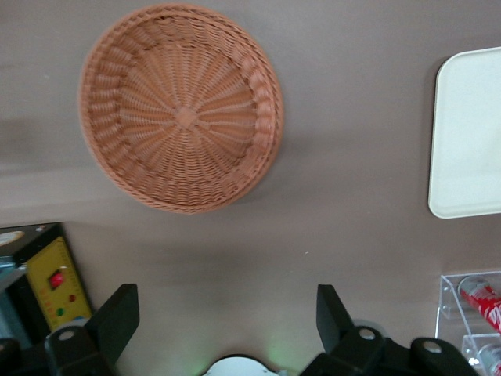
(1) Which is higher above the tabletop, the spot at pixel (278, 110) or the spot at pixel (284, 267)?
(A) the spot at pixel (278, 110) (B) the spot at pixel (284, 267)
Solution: A
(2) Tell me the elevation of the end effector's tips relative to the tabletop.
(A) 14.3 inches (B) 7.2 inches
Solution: A
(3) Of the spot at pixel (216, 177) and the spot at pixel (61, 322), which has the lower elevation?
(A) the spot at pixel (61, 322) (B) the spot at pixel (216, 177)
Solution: B
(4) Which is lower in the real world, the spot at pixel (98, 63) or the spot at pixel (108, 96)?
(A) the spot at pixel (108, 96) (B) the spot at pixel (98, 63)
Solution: A
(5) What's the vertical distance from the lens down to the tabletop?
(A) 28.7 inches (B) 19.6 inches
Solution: B
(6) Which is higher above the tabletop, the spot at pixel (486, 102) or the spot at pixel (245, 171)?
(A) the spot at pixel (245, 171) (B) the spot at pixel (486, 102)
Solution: A
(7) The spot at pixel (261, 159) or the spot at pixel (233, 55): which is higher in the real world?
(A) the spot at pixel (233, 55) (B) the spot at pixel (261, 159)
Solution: B
